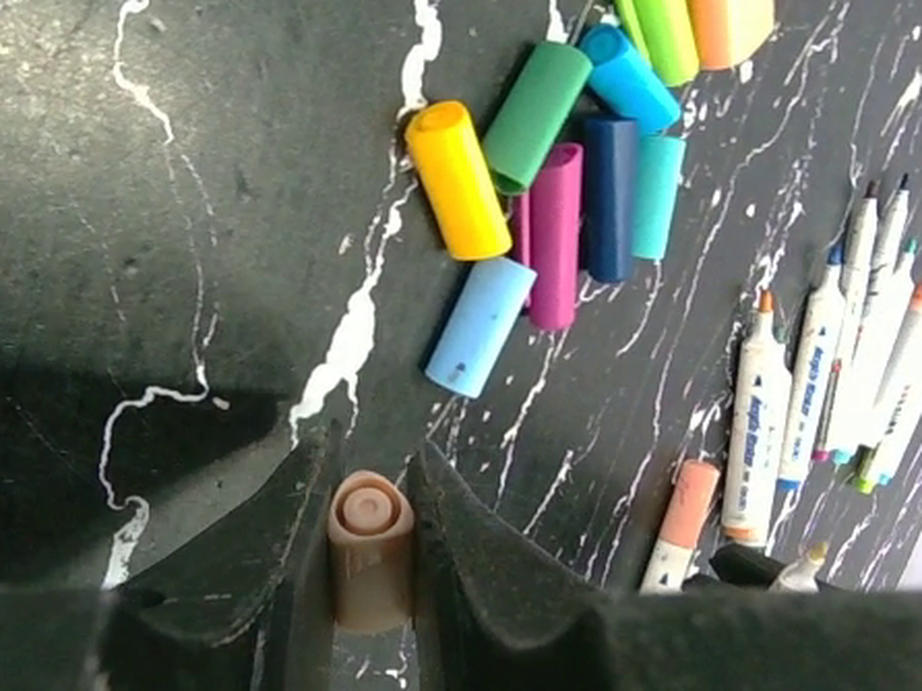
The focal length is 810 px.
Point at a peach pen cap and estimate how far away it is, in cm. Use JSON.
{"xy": [371, 520], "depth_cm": 12.1}
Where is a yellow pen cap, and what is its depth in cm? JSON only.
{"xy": [441, 137], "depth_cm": 14.6}
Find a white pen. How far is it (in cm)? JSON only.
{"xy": [813, 369], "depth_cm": 32.7}
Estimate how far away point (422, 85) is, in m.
0.150
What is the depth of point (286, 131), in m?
0.133
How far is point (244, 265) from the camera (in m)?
0.137
